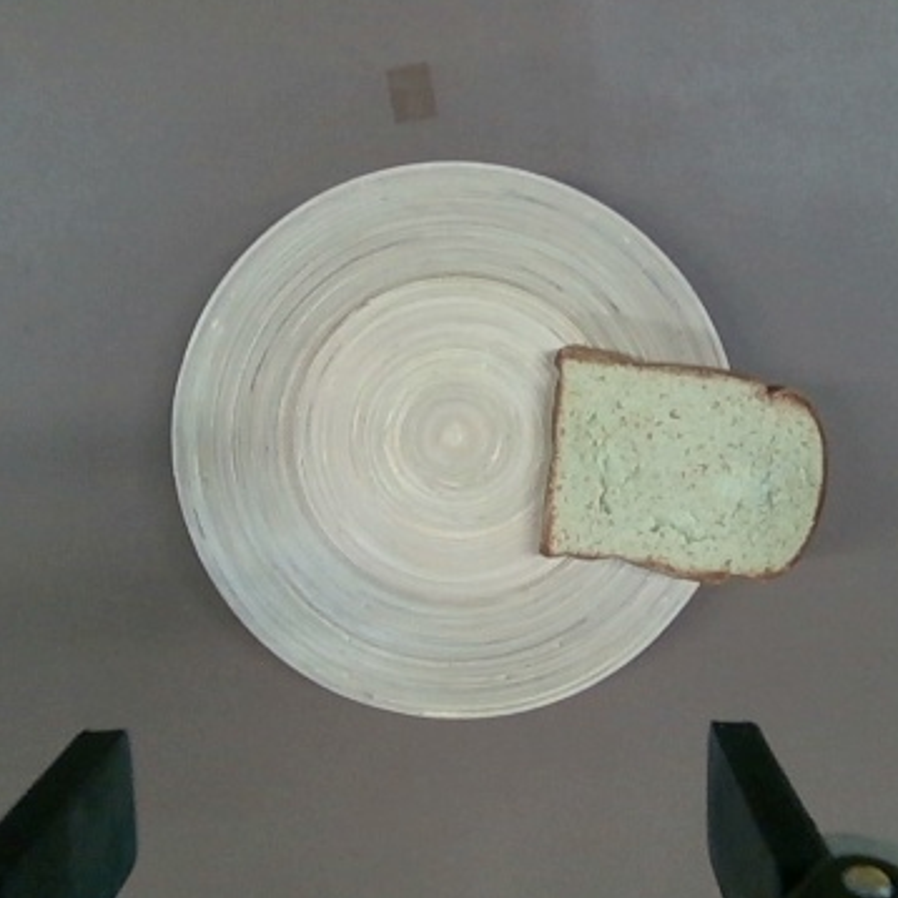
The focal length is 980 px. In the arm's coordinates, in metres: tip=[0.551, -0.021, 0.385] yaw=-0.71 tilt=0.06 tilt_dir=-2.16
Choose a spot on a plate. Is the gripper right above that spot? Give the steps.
Plate: pixel (369, 377)
Spot straight below the gripper: (463, 388)
Gap right in the image ≈ -0.052 m
Gap up in the image ≈ 0.007 m
Image right, in the arm's axes = (cos(yaw), sin(yaw)) = (cos(-0.71), sin(-0.71)) = (0.758, -0.652)
Image up, in the arm's axes = (-sin(yaw), cos(yaw)) = (0.652, 0.758)
Move = gap right · image right + gap up · image up = -0.052 · (0.758, -0.652) + 0.007 · (0.652, 0.758) = (-0.035, 0.039) m
Target = tip + move = (0.551, -0.021) + (-0.035, 0.039) = (0.516, 0.018) m
Length of the move = √((-0.035)² + 0.039²) = 0.052 m
Lined up (within 0.02 m)? 0.052 ≥ 0.02, so no
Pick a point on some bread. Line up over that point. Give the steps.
Bread: pixel (688, 467)
Spot straight below the gripper: (463, 388)
Gap right in the image ≈ 0.115 m
Gap up in the image ≈ -0.037 m
Image right, in the arm's axes = (cos(yaw), sin(yaw)) = (cos(-0.71), sin(-0.71)) = (0.758, -0.652)
Image up, in the arm's axes = (-sin(yaw), cos(yaw)) = (0.652, 0.758)
Move = gap right · image right + gap up · image up = 0.115 · (0.758, -0.652) + (-0.037) · (0.652, 0.758) = (0.063, -0.103) m
Target = tip + move = (0.551, -0.021) + (0.063, -0.103) = (0.614, -0.124) m
Length of the move = √(0.063² + (-0.103)²) = 0.121 m
Lined up to begin with (within 0.02 m)? 0.121 ≥ 0.02, so no
